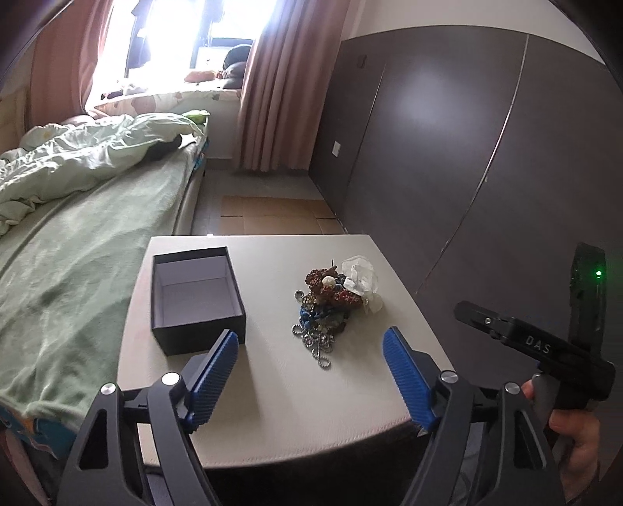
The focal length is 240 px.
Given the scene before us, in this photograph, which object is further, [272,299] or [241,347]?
[272,299]

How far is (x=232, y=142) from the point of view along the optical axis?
1.57 m

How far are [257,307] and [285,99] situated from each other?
1.57m

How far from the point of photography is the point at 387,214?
3.232ft

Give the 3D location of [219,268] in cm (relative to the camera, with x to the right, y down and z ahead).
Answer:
(-13.0, 0.3, 32.0)

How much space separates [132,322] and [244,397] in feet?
0.58

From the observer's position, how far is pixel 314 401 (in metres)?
0.23

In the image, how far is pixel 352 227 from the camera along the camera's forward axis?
4.174 feet

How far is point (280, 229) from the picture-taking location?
1.25m

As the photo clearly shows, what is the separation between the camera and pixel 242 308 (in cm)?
24.4

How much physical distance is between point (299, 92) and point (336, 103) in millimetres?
277

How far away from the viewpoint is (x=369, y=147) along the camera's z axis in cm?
106.1

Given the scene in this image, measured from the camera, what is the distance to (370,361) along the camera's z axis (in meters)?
0.29

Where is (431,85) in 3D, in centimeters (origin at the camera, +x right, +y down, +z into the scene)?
(45.2, -68.5, 62.1)

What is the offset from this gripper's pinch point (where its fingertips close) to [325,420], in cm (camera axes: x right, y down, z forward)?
(1.5, 13.0, 8.6)

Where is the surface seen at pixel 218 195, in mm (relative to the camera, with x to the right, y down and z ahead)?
(-591, -451, 1395)

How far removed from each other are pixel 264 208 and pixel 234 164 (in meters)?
0.54

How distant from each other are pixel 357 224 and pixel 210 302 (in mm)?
1035

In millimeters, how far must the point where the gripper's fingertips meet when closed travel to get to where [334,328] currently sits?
191

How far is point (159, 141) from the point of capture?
1.976ft

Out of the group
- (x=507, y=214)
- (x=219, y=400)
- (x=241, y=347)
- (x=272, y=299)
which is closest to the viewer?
(x=219, y=400)

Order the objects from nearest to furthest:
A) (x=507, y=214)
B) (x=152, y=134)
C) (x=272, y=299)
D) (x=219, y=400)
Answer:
1. (x=219, y=400)
2. (x=272, y=299)
3. (x=507, y=214)
4. (x=152, y=134)

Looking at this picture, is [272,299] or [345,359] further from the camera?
[272,299]

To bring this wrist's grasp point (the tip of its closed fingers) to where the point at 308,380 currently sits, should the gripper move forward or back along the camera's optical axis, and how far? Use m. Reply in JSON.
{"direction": "forward", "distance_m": 0.124}

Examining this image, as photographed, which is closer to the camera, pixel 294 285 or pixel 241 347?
pixel 241 347

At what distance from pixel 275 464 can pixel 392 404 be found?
0.15 meters

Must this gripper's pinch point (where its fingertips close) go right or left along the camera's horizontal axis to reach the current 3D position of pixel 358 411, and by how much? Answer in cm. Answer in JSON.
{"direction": "right", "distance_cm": 5.3}
